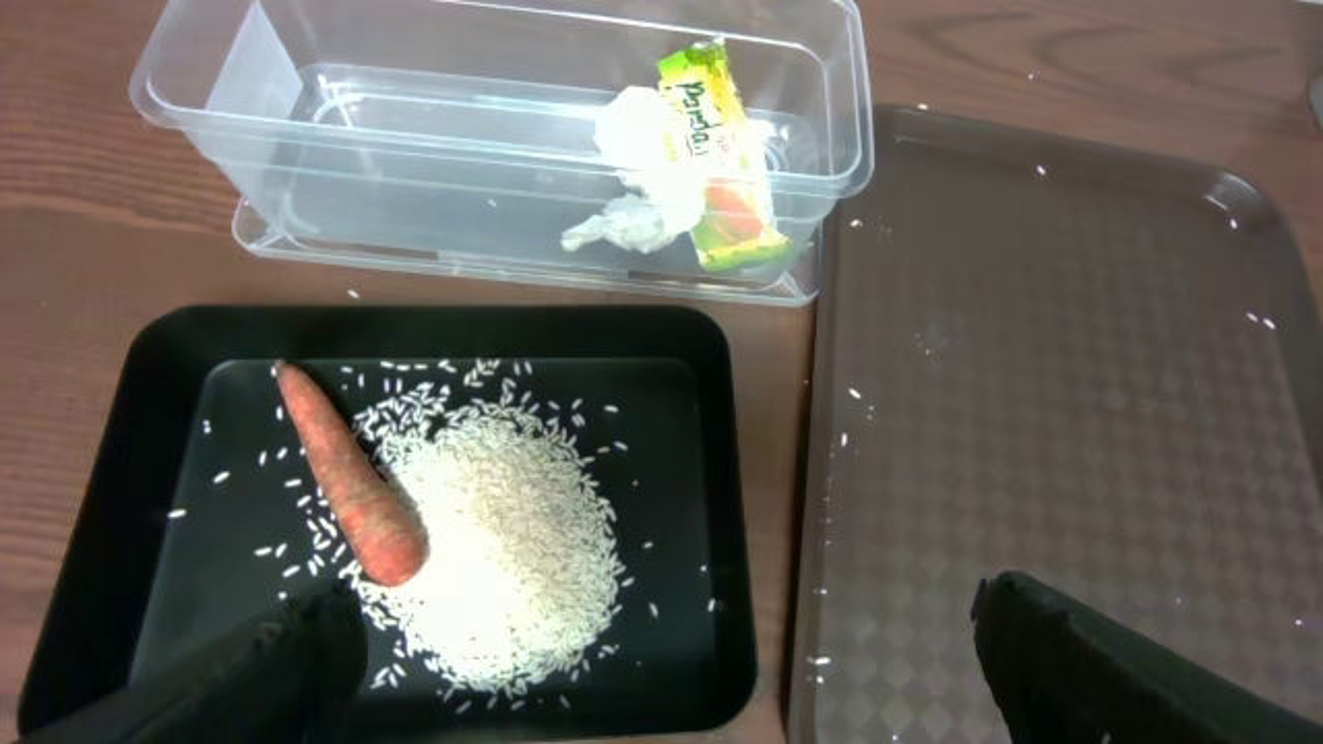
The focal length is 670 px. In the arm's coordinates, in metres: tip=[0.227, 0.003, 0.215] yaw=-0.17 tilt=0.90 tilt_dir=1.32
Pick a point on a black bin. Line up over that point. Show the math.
Black bin: at (722, 476)
Spot straight below the gripper: (609, 664)
Error right in the image ≈ 0.050 m
Error up in the image ≈ 0.085 m
Image right, in the arm's axes = (cos(yaw), sin(yaw)) = (cos(-0.17), sin(-0.17)) = (0.986, -0.169)
Image up, in the arm's axes = (-sin(yaw), cos(yaw)) = (0.169, 0.986)
Move = error right × image right + error up × image up = 0.050 × (0.986, -0.169) + 0.085 × (0.169, 0.986) = (0.064, 0.075) m
Target = tip + move = (0.227, 0.003) + (0.064, 0.075) = (0.291, 0.078) m
Length of the move = √(0.064² + 0.075²) = 0.099 m
Lined up before moving (within 0.02 m)? 0.099 ≥ 0.02, so no
